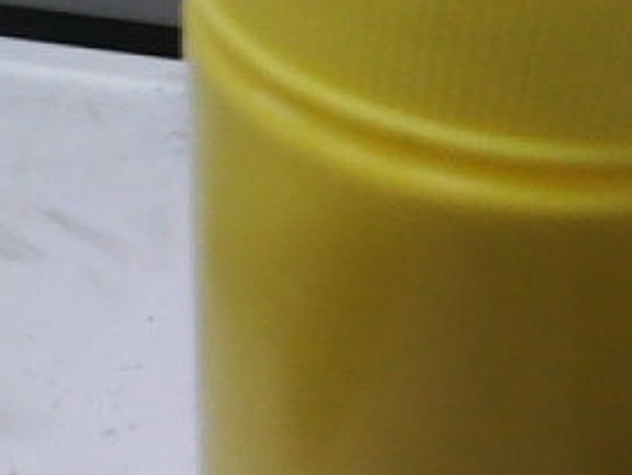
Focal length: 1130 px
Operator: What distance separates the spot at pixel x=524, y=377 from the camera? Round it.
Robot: Maybe 10 cm.
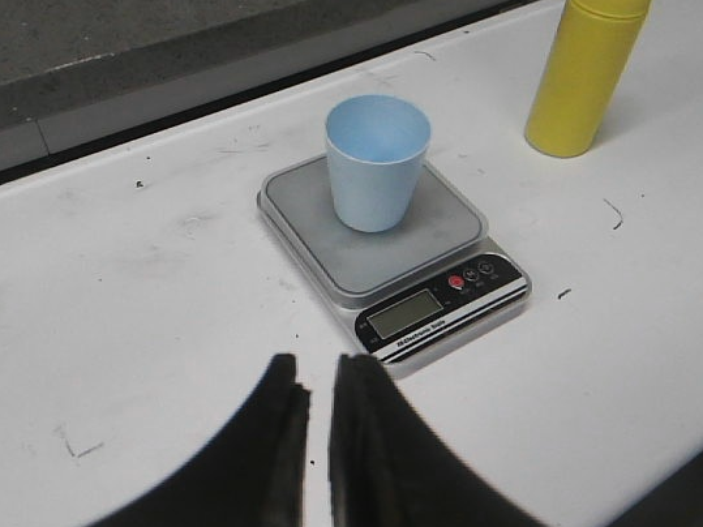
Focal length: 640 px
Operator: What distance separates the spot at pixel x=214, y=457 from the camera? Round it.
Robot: Maybe 8 cm.
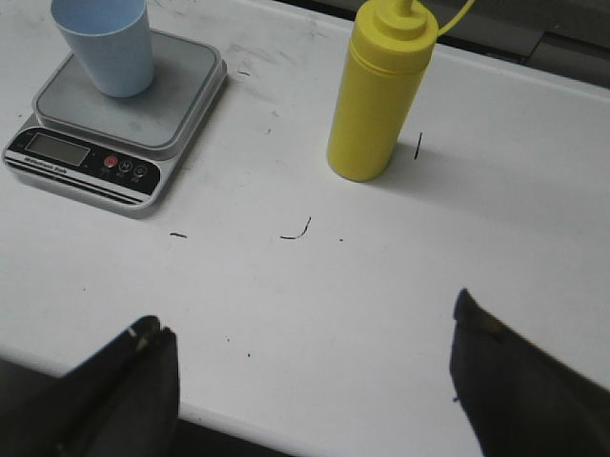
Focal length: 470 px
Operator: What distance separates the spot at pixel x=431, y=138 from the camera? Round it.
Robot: Maybe 51 cm.
